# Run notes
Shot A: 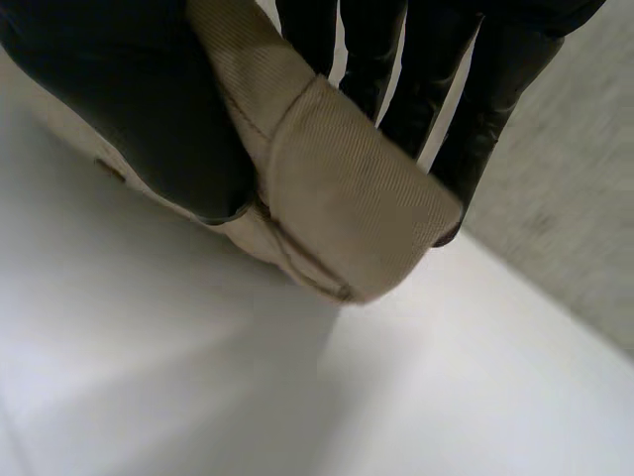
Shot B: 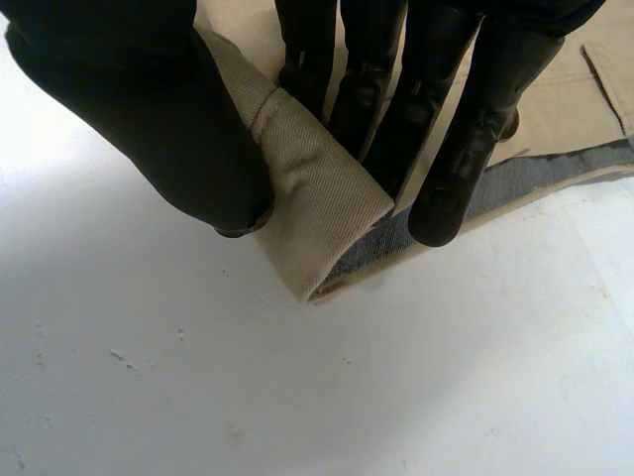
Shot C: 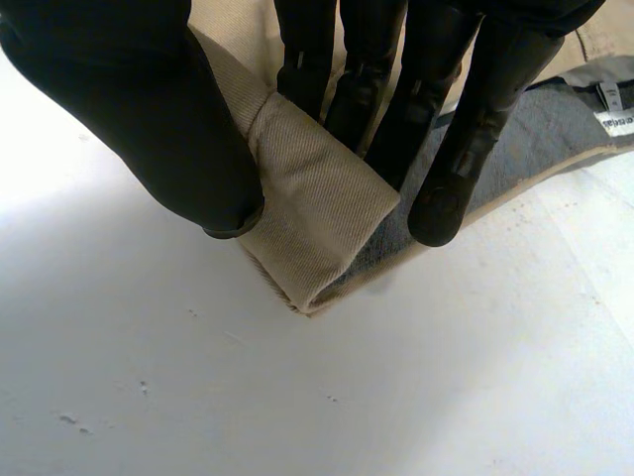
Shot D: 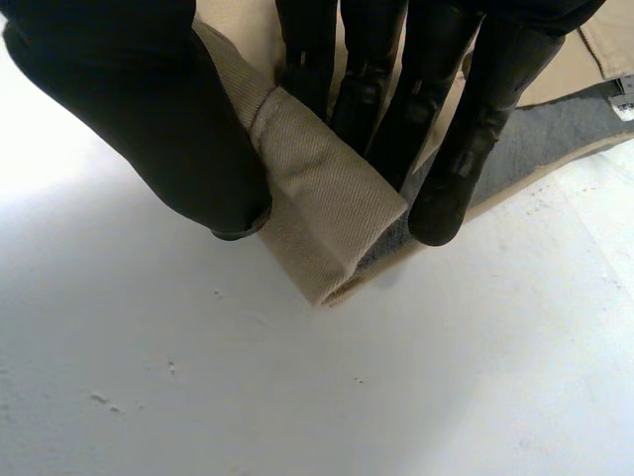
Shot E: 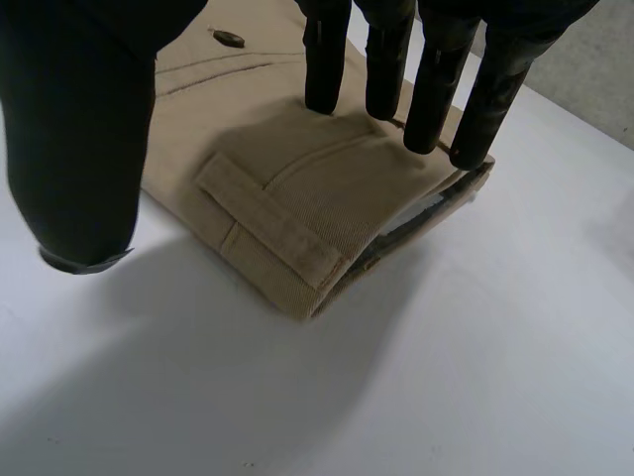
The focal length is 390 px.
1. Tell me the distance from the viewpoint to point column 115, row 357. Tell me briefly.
11.5 centimeters.
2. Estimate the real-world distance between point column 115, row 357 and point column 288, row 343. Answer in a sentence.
It's about 5.5 centimeters.
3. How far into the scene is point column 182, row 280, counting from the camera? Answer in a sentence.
That's 14.0 centimeters.
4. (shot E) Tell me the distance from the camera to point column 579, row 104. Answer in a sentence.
The depth is 58.4 centimeters.
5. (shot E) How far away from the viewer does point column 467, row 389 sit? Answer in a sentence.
It's 15.0 centimeters away.
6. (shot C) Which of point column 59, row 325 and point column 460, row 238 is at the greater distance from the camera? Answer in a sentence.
Point column 460, row 238 is more distant.
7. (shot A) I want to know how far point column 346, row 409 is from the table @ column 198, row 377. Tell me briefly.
Just about 8.0 centimeters.
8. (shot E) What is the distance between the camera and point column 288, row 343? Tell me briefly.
13.7 centimeters, roughly.
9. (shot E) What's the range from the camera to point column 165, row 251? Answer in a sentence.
The camera is 14.4 centimeters from point column 165, row 251.
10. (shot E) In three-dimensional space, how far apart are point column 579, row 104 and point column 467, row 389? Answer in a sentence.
The distance is about 60.9 centimeters.
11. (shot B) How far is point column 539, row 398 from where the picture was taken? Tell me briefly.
About 15.0 centimeters from the camera.
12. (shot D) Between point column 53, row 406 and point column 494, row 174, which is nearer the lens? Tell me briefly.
Going with point column 53, row 406.
